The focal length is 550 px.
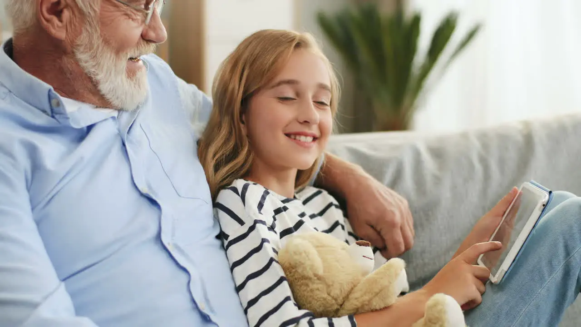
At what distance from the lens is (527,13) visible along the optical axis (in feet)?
10.2

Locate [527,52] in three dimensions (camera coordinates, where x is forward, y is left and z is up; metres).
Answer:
(3.14, -1.34, 0.63)

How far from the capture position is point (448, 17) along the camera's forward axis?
332 centimetres

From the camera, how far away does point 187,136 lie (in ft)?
4.42

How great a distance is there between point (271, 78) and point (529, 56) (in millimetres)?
2319

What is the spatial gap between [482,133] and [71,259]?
1221 millimetres

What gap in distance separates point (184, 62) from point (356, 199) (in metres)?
2.89

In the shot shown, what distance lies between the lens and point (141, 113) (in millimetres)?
1260

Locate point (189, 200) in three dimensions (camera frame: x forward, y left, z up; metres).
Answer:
(1.21, 0.22, -0.08)

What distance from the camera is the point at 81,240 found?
3.29 feet

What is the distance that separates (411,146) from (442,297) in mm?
749

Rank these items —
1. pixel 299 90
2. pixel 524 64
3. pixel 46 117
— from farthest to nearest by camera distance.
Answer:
pixel 524 64, pixel 299 90, pixel 46 117

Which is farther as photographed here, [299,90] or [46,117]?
[299,90]

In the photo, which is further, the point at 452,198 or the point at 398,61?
the point at 398,61

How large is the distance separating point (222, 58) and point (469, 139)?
2426mm

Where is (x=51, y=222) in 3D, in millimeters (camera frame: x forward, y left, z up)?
(983, 423, -104)

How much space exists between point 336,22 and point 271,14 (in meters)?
0.46

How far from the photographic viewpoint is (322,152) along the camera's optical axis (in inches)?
59.4

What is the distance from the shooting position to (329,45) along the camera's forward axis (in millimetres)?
4527

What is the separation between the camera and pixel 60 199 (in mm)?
1004

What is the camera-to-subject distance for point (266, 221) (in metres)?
1.19

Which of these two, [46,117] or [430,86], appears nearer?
[46,117]

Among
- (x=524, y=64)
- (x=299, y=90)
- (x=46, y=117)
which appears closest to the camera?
(x=46, y=117)
